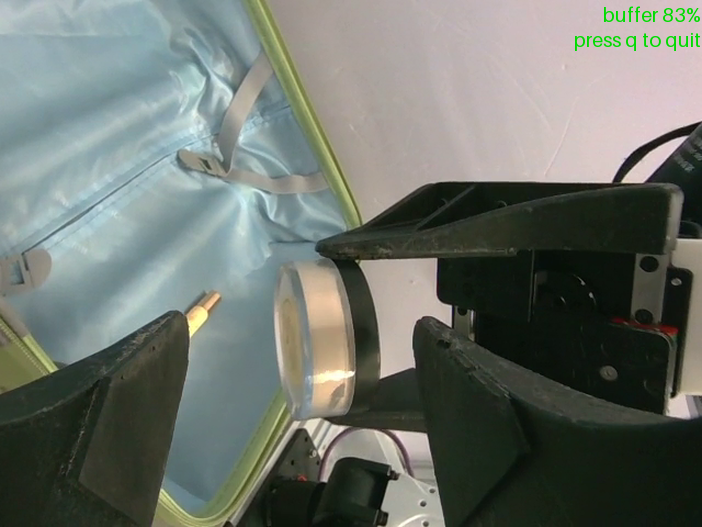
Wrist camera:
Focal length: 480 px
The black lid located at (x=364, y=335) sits 16.4cm from the camera.
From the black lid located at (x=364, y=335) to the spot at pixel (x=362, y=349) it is 0.5cm.
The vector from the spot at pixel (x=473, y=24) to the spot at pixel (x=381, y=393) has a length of 47.1cm.
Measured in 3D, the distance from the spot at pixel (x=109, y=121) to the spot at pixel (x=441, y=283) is 34.4cm.
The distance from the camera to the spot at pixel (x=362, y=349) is 16.3cm.
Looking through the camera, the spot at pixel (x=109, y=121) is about 41.2cm away.
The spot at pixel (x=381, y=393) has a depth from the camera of 20.6cm.
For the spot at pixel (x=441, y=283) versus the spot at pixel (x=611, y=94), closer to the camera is the spot at pixel (x=441, y=283).
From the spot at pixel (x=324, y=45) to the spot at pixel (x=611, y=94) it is 32.9cm.
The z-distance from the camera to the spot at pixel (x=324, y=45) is 59.3cm.
